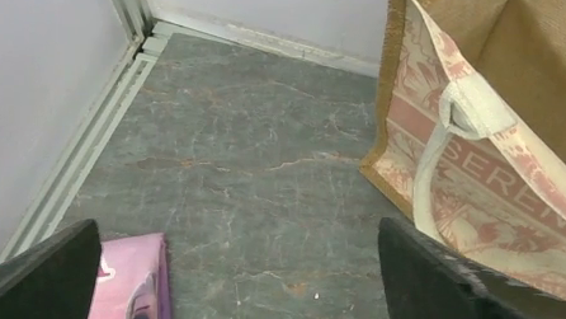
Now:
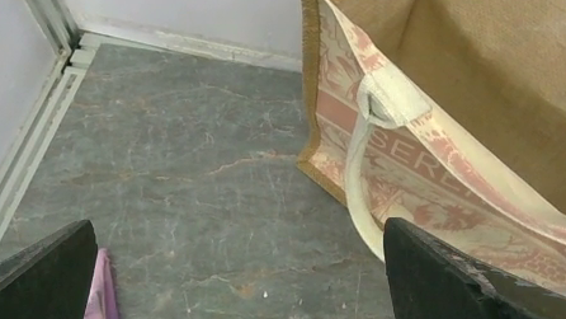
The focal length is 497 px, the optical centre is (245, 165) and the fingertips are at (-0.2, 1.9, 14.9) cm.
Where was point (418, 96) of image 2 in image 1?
[503, 108]
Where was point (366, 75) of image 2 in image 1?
[450, 83]
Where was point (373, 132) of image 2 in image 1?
[448, 143]
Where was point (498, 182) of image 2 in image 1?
out of view
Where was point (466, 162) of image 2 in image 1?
[549, 181]
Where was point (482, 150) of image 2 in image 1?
out of view
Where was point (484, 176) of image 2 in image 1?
out of view
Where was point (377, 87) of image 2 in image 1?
[462, 95]
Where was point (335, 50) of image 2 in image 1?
[417, 55]
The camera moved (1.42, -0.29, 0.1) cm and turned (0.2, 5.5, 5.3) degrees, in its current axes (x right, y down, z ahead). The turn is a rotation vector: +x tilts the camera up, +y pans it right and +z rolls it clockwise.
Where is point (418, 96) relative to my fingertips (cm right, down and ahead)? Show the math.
In image 1: (503, 108)
Lens distortion: small, but there's too little parallax to triangulate reliably
Depth ≈ 29.4 cm
Right of the camera = (x - centre x) · depth / focal length = (418 - 245) · 29.4 / 497 = 10.2 cm
Down from the camera = (y - centre y) · depth / focal length = (96 - 165) · 29.4 / 497 = -4.1 cm
Offset = (right, down, depth) - fingertips = (10.2, -4.1, 29.4) - (-0.2, 1.9, 14.9) = (10.4, -6.0, 14.5) cm
Between the fingers? no
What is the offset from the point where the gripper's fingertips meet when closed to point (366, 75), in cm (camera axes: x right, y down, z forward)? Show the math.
In image 1: (450, 83)
Lens distortion: small, but there's too little parallax to triangulate reliably
Depth ≈ 29.0 cm
Right of the camera = (x - centre x) · depth / focal length = (366 - 245) · 29.0 / 497 = 7.1 cm
Down from the camera = (y - centre y) · depth / focal length = (75 - 165) · 29.0 / 497 = -5.3 cm
Offset = (right, down, depth) - fingertips = (7.1, -5.3, 29.0) - (-0.2, 1.9, 14.9) = (7.3, -7.2, 14.1) cm
Between the fingers? no
